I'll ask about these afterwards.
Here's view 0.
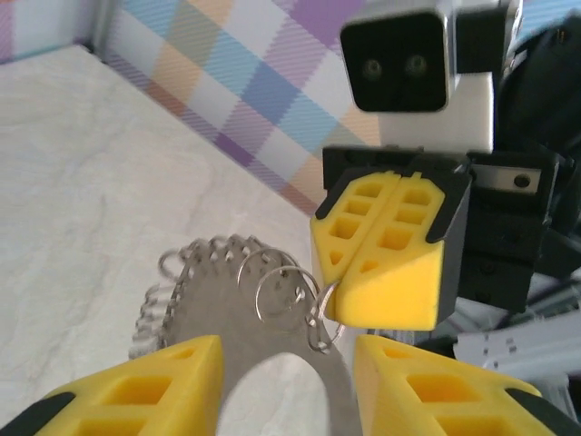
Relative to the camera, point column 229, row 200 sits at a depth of 61.8 centimeters.
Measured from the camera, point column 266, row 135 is 71.7 centimeters away.
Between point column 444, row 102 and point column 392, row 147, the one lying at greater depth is point column 392, row 147.
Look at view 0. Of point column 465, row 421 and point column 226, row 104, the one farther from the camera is point column 226, row 104.
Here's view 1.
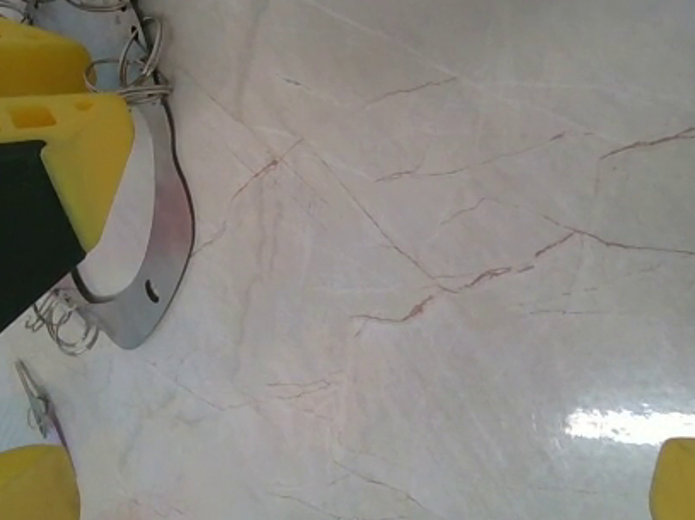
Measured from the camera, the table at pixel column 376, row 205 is 15.3 centimeters away.
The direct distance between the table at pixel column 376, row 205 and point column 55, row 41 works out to 11.1 centimeters.
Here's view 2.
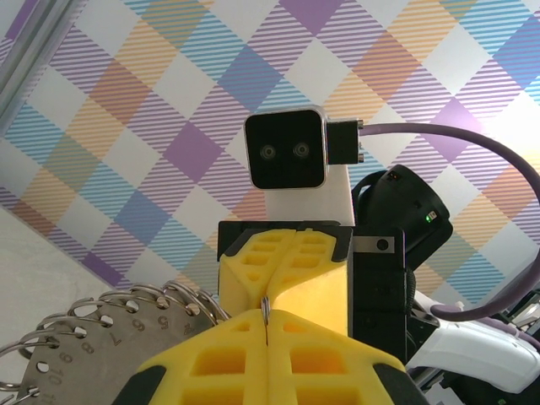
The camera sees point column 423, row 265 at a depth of 69.3 centimeters.
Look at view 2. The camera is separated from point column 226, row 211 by 67.4 centimeters.
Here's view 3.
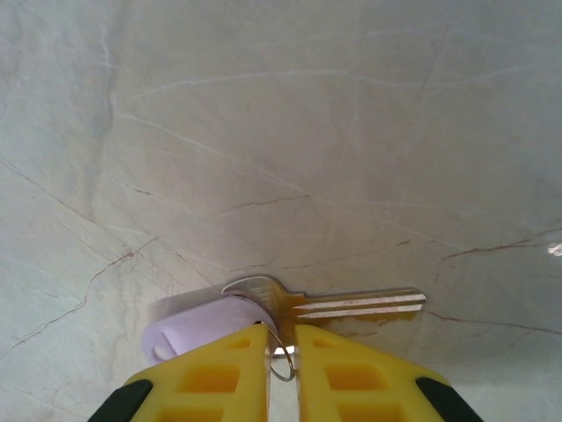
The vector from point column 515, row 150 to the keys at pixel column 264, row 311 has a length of 6.9 centimeters.
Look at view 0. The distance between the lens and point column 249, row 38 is 61.8 centimeters.
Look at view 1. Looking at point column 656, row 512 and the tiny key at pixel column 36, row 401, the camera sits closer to point column 656, row 512.
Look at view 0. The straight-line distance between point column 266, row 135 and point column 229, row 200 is 17.7 centimeters.
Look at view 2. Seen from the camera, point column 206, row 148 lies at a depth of 64.5 centimeters.
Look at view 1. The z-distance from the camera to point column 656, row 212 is 10.8 centimeters.
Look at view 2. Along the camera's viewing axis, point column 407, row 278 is 16.9 centimeters out.
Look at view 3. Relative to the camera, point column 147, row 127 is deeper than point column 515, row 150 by 2.6 centimeters.
